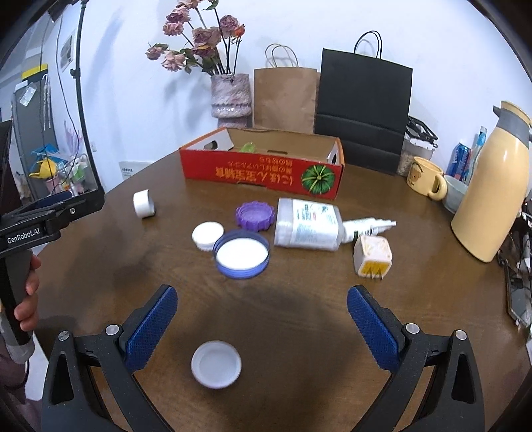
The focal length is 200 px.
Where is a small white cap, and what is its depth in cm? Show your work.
Location: (207, 234)
Edges: (197, 248), (215, 221)
Size in pixels = sqrt((215 - 197)^2 + (248 - 221)^2) = 32 px
Real size: about 4.3 cm
Depth = focal length * real size / size in pixels = 200 * 4.3 / 32 = 26.9 cm
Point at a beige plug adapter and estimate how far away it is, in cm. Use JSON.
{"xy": [372, 256], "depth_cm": 20.2}
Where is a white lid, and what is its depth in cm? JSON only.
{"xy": [216, 364], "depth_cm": 13.1}
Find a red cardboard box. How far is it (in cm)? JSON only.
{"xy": [263, 174], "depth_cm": 35.9}
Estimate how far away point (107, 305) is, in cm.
17.3
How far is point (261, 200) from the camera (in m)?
0.34
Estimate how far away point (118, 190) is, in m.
0.39
